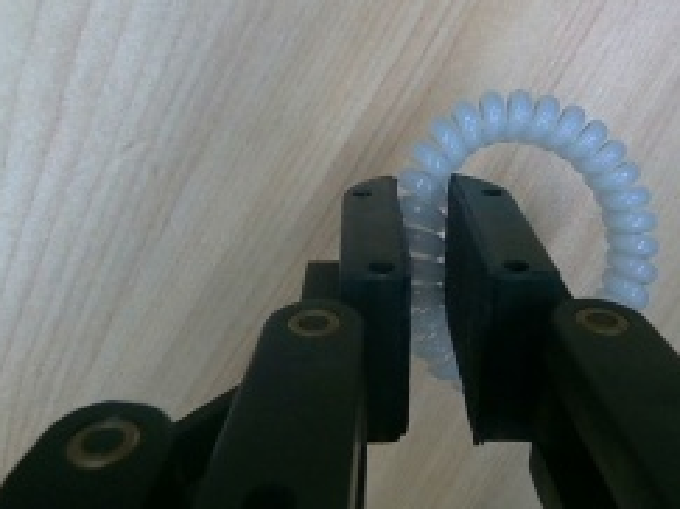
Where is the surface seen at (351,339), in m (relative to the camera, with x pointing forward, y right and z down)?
(0.075, 0.002, 0.010)

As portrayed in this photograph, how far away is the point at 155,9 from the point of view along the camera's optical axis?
0.14 m

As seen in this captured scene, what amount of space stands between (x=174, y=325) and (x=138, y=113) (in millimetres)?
50

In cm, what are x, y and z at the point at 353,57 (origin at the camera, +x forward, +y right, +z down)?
(13.8, 0.3, -4.5)

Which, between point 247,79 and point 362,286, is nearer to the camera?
point 362,286

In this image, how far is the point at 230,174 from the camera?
143 mm

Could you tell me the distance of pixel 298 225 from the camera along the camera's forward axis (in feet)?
0.47

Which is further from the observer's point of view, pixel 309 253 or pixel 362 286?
pixel 309 253

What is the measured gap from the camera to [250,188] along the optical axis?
0.14m

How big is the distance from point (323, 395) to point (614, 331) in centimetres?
3.7

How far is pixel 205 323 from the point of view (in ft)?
0.48

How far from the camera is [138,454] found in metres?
0.06

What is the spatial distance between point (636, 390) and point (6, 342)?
0.463 feet

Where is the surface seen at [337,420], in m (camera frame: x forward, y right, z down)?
(0.062, 0.000, 0.017)

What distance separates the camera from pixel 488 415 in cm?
8.5

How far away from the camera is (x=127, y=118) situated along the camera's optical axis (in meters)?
0.14

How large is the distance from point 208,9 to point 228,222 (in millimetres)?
48

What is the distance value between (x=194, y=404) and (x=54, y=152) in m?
0.07

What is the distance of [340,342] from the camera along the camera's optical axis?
0.07 metres

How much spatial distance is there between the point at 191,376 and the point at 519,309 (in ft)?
0.31
